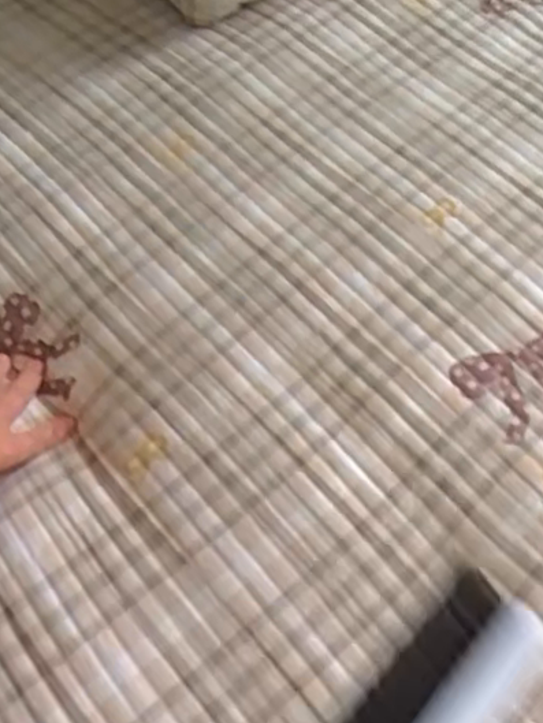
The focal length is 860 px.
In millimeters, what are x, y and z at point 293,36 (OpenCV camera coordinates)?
(21, -306, 783)

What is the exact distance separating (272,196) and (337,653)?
349 mm

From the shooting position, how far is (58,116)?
0.755 metres

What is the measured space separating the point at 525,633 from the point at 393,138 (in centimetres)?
40.9

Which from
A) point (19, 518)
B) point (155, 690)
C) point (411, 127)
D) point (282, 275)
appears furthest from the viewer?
point (411, 127)

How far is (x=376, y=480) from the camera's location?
23.23 inches

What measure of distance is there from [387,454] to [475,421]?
0.066 m

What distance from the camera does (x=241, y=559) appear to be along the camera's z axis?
570 millimetres

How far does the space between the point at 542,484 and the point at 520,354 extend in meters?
0.096

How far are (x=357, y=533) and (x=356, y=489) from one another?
29 mm

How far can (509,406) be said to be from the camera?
1.976 ft

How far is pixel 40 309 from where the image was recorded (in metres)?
0.675

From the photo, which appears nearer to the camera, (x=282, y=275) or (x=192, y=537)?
(x=192, y=537)

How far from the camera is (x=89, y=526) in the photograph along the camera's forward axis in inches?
23.20

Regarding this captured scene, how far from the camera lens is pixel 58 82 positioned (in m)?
0.773

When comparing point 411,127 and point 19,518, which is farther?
point 411,127

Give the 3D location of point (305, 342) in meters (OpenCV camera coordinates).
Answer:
(0.026, -0.015, 0.635)

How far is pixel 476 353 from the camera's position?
0.621 meters

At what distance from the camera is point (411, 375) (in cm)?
61.7

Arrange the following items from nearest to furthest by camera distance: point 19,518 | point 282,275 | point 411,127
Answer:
point 19,518 < point 282,275 < point 411,127

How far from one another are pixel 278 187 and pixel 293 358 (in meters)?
0.157

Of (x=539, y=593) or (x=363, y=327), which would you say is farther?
(x=363, y=327)

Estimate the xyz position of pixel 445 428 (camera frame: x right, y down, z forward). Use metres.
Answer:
(0.121, 0.045, 0.597)
